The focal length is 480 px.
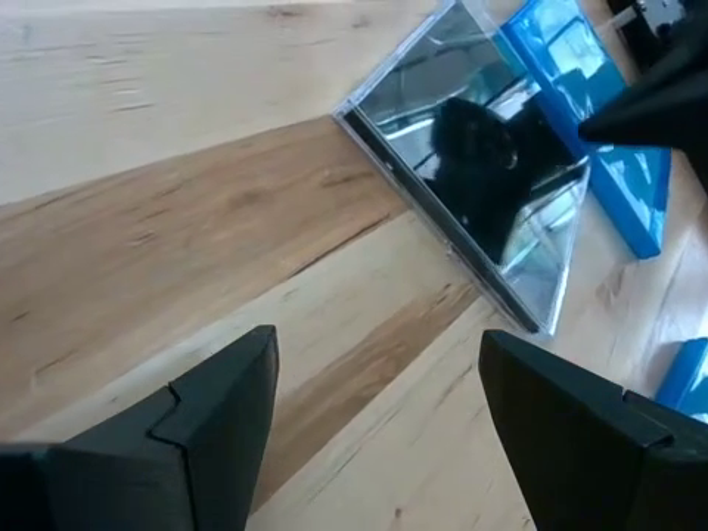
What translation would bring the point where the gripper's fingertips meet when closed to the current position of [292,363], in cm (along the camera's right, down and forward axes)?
(-2.6, 0.9, 3.0)

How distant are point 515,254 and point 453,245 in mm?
42

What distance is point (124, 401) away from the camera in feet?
0.360

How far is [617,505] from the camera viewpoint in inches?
2.52

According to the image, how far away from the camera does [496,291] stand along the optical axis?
0.212 metres

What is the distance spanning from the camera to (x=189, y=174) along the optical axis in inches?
5.41

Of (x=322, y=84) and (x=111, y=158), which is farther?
(x=322, y=84)

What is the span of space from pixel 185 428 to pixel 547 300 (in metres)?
0.209

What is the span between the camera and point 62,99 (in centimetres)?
12.2

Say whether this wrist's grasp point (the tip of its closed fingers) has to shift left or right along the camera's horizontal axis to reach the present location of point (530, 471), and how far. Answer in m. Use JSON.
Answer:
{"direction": "right", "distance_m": 0.024}

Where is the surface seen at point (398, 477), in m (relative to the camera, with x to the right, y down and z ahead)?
(0.014, 0.067, 0.151)

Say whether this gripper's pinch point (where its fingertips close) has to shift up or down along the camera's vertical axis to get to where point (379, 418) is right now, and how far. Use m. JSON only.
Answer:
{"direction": "down", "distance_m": 0.029}

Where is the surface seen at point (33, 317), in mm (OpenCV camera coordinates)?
(-71, 12, 103)

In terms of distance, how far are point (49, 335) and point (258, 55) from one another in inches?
4.54

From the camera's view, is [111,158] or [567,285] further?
[567,285]

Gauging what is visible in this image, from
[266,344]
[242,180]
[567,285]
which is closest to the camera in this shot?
[266,344]

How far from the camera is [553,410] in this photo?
0.078 metres

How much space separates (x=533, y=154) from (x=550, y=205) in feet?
0.100

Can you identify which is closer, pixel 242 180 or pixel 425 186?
pixel 242 180

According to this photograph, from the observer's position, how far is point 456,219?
0.675ft

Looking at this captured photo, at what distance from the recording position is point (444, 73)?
0.779ft

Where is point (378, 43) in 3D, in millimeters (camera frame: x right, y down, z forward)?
(11, -99, 214)

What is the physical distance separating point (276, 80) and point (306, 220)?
5.3 centimetres

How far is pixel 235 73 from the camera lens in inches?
6.27

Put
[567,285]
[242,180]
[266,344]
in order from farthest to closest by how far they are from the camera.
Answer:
[567,285], [242,180], [266,344]

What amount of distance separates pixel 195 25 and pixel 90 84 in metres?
0.045

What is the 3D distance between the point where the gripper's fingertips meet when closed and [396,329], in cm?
6.0
